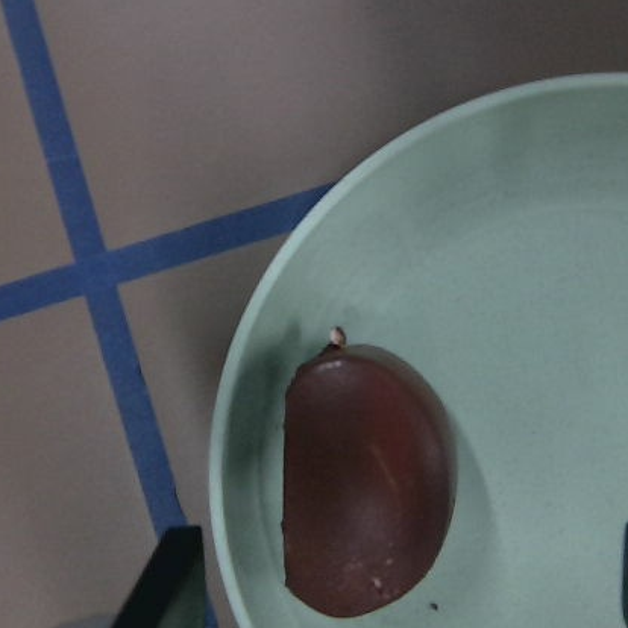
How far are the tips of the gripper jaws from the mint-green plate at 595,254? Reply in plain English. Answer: Distance from the fingertips to the mint-green plate at 595,254: 9.2 centimetres.
